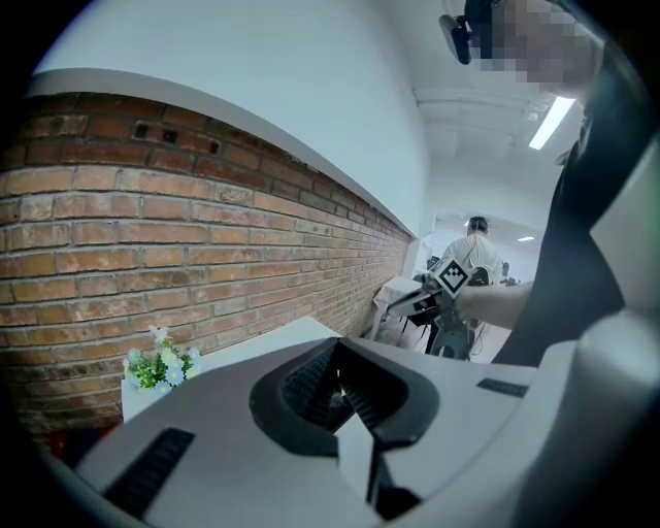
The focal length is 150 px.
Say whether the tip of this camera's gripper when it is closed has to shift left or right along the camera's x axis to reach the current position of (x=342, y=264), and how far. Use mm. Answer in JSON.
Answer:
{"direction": "right", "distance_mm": 59}

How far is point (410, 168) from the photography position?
4.205ft

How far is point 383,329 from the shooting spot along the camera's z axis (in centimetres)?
214.2

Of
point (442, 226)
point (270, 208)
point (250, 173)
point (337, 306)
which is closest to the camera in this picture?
point (250, 173)

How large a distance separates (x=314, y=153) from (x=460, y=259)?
1243mm

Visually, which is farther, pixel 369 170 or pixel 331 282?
pixel 331 282

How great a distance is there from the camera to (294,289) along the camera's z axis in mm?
685

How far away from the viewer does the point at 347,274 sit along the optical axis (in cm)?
105.5

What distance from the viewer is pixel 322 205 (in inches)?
27.11

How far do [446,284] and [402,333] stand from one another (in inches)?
87.51

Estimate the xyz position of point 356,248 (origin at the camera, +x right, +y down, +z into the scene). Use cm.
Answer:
(16.6, -10.5, 106.2)

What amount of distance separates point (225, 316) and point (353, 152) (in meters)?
0.76

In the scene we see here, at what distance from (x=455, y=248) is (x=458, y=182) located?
2.19 meters

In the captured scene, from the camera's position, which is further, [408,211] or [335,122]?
[408,211]

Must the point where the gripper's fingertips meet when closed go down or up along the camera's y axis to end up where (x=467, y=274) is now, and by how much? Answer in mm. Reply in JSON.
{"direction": "up", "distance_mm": 29}

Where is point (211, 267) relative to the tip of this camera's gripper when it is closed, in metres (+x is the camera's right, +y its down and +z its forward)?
(-0.355, -0.041, 0.276)

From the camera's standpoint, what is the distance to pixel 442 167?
2.31 metres

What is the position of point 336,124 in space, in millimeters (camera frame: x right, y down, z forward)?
(15, -470, 423)

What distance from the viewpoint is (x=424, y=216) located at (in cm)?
256.3

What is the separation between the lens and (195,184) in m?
0.29

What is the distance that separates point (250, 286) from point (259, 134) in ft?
1.54

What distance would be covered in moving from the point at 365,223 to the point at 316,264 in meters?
0.53

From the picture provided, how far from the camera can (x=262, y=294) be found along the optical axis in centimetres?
55.3

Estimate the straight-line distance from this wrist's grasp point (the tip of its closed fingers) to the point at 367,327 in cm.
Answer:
201.4

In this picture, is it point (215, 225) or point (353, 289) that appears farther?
point (353, 289)

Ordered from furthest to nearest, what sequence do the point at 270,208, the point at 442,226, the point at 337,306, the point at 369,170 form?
the point at 442,226 > the point at 337,306 > the point at 369,170 > the point at 270,208

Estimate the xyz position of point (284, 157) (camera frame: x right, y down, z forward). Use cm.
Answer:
(-16.7, -36.8, 46.7)
